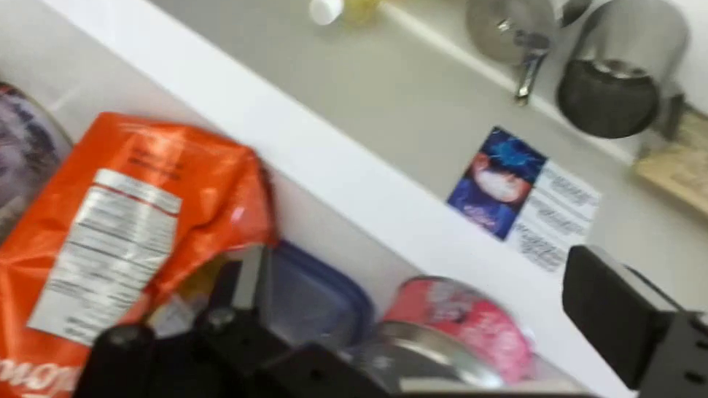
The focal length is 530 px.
1. Next, the distance between the pink tin located at <460, 323> and the blue-lidded box located at <314, 294>.
8.7 cm
2. Could you estimate how far the bottom shelf board located at <298, 154> is from the camera?
25.3 cm
3. I'd like the distance from the camera to point <320, 266>.
27.8 cm
4. Between the pack located at <110, 256> and the bottom shelf board located at <298, 154>, what's the distance?
9.7 cm
5. Is the gap between the camera and the blue-lidded box located at <314, 294> smaller than 61 cm? Write 1 for yes and 0 for no.
1
6. In this picture, how far from the camera is the pack located at <110, 256>?
23.2 cm
